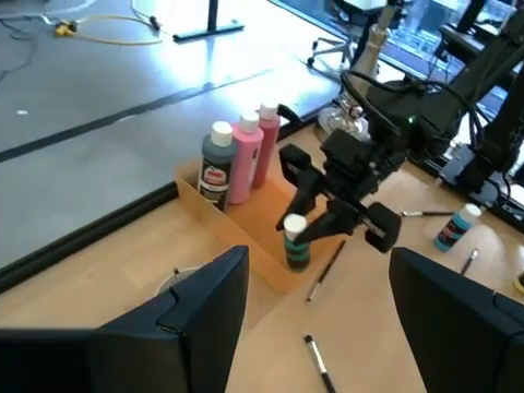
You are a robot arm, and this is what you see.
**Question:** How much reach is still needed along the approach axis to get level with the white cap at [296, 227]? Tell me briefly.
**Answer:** 0.289 m ahead.

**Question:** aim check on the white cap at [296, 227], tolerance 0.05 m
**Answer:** nope

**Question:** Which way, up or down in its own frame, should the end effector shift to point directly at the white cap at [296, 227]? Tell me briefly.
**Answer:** It's down.

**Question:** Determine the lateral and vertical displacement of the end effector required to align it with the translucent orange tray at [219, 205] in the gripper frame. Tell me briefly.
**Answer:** You'd move 0.113 m to the left and 0.138 m down.

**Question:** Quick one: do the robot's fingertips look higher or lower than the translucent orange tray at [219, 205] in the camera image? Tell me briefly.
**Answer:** In the camera image, the robot's fingertips appear lower than the translucent orange tray at [219, 205].

